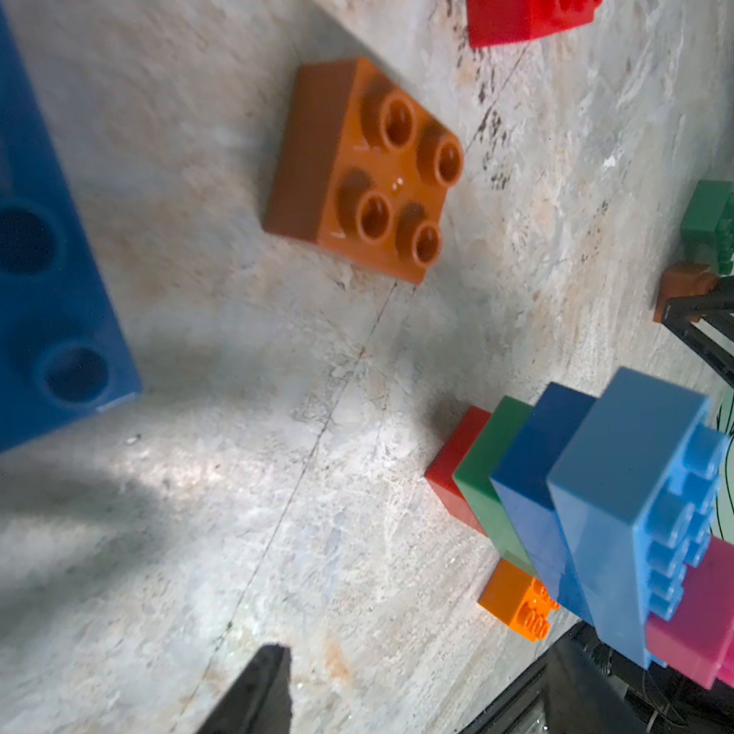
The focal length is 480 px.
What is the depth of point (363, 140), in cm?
9.1
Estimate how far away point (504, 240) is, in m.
0.17
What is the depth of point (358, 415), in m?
0.14
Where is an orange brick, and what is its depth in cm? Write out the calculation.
Location: (372, 161)
Edges: (283, 143), (450, 186)
Apparent size = sqrt((450 - 283)^2 + (186 - 143)^2) = 172 px
Real size ≈ 3.5 cm
Depth = focal length * real size / apparent size = 480 * 3.5 / 172 = 9.8 cm
